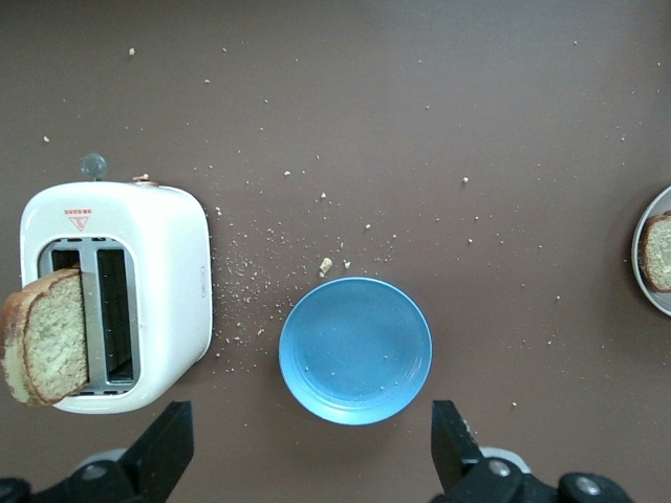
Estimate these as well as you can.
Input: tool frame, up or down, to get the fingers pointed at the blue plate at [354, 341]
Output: In the tool frame, pointing straight at the blue plate at [354, 341] requires the gripper to move down.
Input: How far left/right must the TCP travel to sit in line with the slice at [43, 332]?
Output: Seen from the wrist camera, the slice at [43, 332] is offset from the fingertips by 231 mm left.
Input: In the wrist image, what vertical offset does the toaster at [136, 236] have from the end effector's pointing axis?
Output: Aligning the fingers with the toaster, as seen in the wrist camera, takes a vertical move of 62 mm up.
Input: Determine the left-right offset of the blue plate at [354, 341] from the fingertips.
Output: The side offset from the fingertips to the blue plate works out to 31 mm right.
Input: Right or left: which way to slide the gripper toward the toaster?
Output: Measured against the claw, the toaster lies left.
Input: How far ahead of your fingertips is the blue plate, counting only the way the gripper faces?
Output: Only counting the approach direction, the blue plate is forward of the fingertip plane by 370 mm.
